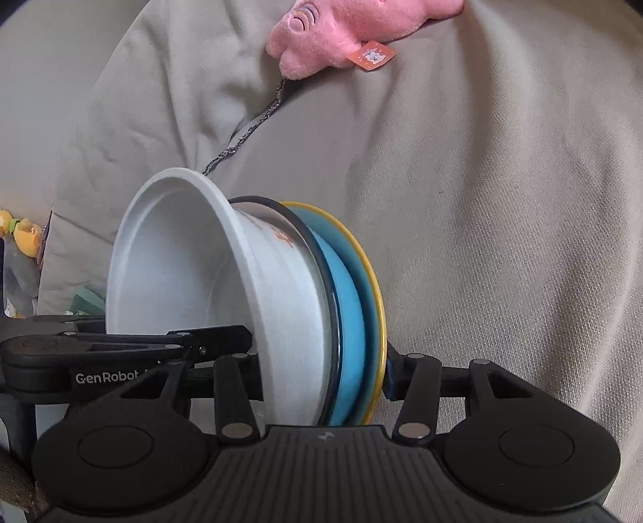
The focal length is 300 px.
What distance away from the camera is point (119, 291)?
0.433 feet

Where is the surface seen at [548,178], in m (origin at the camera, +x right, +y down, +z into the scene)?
(0.125, -0.053, 0.129)

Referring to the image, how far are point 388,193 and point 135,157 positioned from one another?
0.47m

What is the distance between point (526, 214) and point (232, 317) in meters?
0.17

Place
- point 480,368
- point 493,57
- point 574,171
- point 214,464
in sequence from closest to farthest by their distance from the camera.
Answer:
point 214,464 → point 480,368 → point 574,171 → point 493,57

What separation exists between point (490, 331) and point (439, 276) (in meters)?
0.04

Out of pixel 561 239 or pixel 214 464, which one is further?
pixel 561 239

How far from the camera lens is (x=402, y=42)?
0.25 metres

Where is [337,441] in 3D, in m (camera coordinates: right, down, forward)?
(0.002, 0.034, 0.054)

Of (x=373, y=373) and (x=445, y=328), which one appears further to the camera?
(x=445, y=328)

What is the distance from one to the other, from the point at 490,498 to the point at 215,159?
50.1 centimetres

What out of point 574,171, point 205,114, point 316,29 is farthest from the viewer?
point 205,114

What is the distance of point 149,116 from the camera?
37.6cm

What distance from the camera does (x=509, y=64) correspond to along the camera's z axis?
0.494ft

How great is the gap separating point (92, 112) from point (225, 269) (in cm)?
46.7

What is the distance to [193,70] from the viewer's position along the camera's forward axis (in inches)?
13.09

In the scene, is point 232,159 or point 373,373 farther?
point 232,159

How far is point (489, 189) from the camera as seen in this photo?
0.495ft

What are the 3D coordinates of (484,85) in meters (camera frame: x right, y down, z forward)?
(0.116, -0.136, 0.166)

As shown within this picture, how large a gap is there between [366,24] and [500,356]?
0.34 meters

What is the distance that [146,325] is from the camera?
0.476 feet

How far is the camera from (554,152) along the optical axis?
0.422ft

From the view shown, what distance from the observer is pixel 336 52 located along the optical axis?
0.912ft
